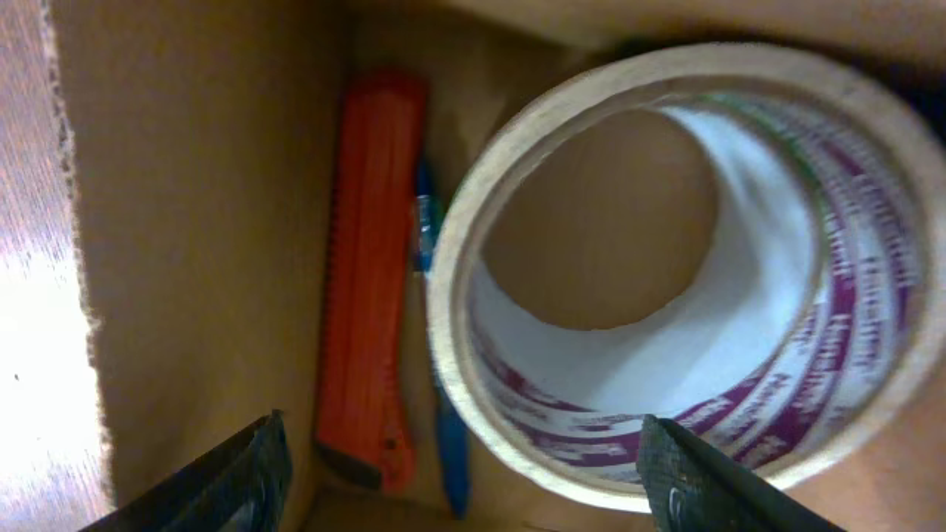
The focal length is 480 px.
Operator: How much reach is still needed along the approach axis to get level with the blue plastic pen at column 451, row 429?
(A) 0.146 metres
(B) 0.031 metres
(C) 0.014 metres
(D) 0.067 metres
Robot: (D)
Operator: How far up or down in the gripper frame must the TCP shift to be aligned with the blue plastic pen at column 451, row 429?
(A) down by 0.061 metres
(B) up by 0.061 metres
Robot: (A)
